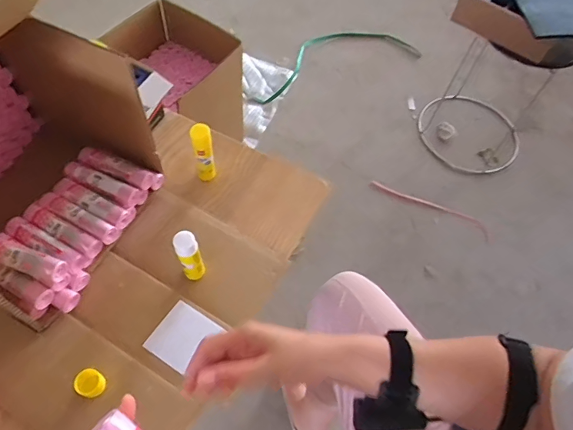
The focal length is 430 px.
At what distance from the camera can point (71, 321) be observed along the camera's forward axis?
2.022 feet

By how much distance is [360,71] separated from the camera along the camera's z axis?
1.68 m

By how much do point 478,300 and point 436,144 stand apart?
1.856 feet

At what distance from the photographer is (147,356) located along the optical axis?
1.933 feet

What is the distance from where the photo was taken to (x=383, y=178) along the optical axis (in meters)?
1.54

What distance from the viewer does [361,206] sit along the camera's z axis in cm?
127.6

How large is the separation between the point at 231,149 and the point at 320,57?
3.106 ft

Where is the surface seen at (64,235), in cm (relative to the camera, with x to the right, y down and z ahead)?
(-31.5, 3.0, 61.6)

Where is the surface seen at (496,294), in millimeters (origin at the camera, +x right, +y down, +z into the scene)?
(570, 215, 1170)

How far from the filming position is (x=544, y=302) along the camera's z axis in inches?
44.62

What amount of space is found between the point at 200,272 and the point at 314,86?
114.5cm

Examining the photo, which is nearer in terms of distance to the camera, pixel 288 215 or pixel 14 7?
pixel 14 7

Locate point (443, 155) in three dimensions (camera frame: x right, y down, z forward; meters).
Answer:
(0.528, -0.202, 1.453)

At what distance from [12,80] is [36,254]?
30.0 centimetres

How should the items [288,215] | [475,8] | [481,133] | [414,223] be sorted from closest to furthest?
[288,215], [475,8], [414,223], [481,133]

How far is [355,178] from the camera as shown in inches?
53.45

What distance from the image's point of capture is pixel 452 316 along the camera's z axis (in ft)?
3.77

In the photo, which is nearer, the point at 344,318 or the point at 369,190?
the point at 344,318

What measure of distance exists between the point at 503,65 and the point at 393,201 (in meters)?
0.72

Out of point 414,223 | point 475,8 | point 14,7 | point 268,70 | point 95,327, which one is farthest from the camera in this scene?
point 268,70

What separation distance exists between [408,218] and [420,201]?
0.282ft

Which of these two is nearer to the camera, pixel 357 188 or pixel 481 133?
pixel 357 188

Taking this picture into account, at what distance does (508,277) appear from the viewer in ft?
3.95
